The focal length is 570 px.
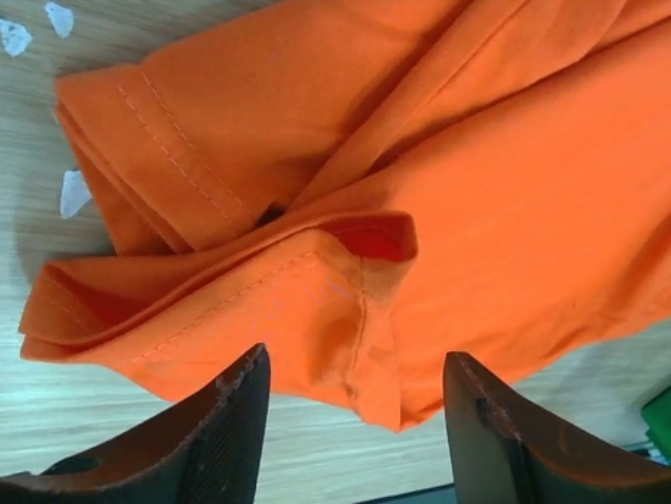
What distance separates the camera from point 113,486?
57mm

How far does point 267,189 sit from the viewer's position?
6.45 inches

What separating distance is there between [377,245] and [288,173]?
3.4 centimetres

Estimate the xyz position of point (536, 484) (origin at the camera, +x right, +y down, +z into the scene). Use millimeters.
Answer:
(25, 29, 67)

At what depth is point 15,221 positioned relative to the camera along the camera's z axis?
155 mm

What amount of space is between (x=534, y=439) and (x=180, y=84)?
109mm

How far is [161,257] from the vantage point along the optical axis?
16.3 centimetres

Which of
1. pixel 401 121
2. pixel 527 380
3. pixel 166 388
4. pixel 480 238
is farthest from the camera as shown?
pixel 527 380

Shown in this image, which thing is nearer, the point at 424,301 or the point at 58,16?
the point at 58,16

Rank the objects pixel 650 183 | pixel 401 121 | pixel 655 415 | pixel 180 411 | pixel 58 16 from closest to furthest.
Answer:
pixel 180 411, pixel 58 16, pixel 401 121, pixel 650 183, pixel 655 415

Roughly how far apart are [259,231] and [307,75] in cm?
4.3

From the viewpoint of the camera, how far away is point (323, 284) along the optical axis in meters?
0.18

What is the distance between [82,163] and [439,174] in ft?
0.33

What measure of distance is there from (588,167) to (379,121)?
4.41 inches

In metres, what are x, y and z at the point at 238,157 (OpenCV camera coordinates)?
(-0.026, -0.025, 0.155)

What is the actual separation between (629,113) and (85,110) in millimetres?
186

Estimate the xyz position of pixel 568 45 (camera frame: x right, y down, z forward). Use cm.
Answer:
(6.7, -5.9, 16.2)

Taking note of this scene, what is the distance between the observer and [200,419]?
0.311 feet

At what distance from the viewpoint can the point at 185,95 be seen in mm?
138

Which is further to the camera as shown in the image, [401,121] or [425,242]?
[425,242]

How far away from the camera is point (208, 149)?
5.86 inches

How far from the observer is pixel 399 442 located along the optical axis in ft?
1.11

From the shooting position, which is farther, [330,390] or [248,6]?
[330,390]
